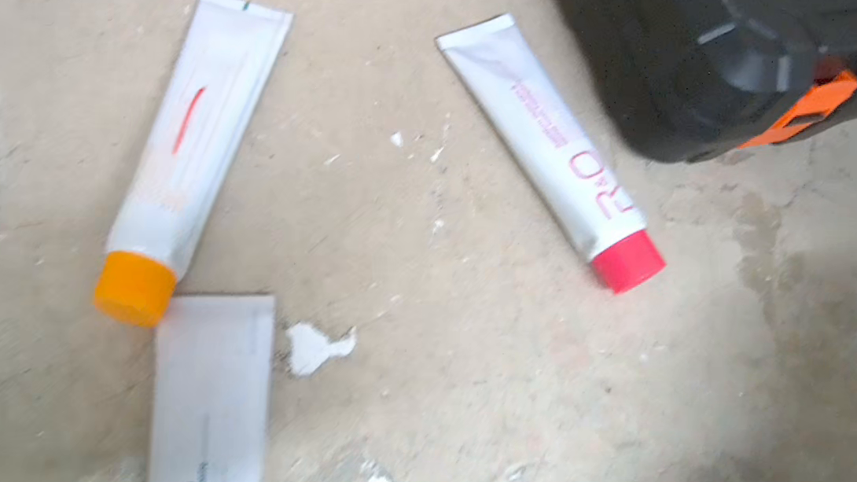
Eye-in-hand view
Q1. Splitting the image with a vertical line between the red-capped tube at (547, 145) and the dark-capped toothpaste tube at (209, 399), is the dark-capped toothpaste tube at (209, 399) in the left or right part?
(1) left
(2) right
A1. (1)

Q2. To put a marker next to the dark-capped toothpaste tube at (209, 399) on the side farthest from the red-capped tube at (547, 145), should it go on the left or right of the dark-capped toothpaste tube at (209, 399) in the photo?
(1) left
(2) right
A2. (1)

